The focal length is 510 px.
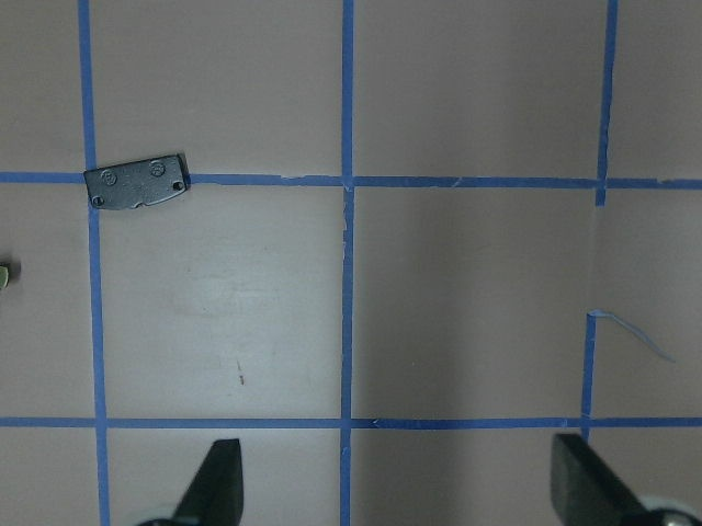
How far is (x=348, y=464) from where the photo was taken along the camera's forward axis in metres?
0.510

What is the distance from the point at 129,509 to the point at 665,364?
0.556 meters

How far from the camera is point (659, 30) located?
0.471 metres

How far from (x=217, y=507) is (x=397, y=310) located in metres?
0.381

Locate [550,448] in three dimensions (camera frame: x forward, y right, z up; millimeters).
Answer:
(513, 198, -186)

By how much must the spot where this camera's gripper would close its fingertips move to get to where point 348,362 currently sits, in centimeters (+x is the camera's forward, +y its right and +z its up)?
(33.9, -1.8, -3.8)

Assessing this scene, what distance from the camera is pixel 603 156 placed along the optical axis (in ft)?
1.583

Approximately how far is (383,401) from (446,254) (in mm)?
158

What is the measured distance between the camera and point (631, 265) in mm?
495

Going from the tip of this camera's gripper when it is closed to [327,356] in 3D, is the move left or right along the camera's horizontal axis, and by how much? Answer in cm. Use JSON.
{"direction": "left", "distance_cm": 3.8}

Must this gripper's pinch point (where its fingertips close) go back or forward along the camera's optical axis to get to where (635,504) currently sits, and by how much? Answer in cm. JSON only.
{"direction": "back", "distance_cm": 4.9}

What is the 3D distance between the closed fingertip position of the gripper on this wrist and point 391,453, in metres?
0.374

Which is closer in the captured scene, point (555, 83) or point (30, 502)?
point (555, 83)

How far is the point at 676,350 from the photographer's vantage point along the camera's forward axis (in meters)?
0.506

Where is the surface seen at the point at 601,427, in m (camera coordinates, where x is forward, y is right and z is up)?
(0.513, 0.250, -0.165)

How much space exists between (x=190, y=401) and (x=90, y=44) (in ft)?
1.137

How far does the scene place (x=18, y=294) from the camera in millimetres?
484

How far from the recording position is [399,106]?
1.553ft

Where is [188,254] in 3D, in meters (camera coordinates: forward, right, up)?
(0.484, -0.158, 0.010)

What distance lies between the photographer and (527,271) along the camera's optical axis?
0.493 metres

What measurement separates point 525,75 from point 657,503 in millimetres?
454

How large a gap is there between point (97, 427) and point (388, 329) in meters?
0.303

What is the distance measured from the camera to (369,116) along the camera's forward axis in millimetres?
474

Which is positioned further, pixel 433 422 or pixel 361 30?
pixel 433 422

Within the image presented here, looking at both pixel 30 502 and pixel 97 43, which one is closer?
pixel 97 43
